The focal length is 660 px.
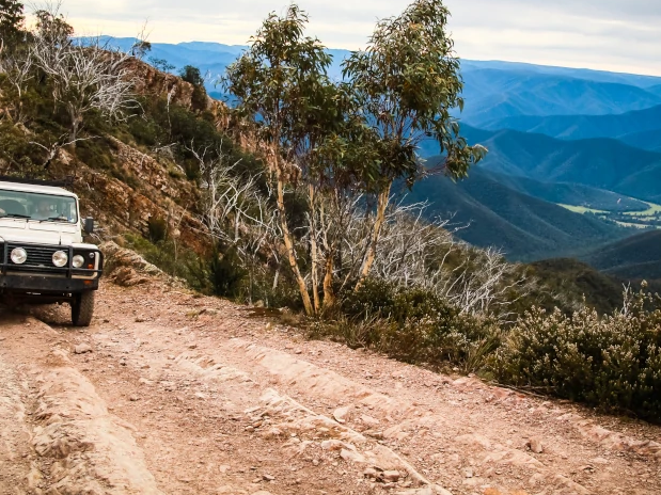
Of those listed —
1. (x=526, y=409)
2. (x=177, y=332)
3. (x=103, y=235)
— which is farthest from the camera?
(x=103, y=235)

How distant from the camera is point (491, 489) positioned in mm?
4941

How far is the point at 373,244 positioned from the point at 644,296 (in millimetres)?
4403

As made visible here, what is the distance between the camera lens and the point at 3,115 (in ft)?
79.4

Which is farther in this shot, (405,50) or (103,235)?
(103,235)

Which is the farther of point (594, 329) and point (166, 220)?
point (166, 220)

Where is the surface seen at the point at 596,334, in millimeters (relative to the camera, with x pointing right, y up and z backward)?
(2838, -923, -7190)

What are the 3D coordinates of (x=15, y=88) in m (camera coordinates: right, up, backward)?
(-12.97, 6.58, -26.87)

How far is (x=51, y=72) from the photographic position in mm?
27282

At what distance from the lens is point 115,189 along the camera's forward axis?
81.6ft

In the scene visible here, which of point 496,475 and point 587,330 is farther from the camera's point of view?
point 587,330

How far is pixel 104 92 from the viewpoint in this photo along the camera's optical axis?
29.8 meters

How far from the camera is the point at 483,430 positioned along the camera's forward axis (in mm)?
6064

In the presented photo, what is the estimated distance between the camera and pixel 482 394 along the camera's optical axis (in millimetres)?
7135

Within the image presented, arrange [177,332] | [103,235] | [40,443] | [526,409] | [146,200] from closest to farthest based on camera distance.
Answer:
1. [40,443]
2. [526,409]
3. [177,332]
4. [103,235]
5. [146,200]

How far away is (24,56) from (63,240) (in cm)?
2886

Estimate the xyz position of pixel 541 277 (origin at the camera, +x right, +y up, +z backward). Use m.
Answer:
(12.13, -1.72, -38.44)

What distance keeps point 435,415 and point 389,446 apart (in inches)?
34.5

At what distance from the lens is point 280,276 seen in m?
19.1

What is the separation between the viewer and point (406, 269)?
61.8 ft

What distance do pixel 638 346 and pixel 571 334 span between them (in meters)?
0.70

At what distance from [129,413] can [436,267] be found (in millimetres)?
23571

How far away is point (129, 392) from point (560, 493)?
4188 mm
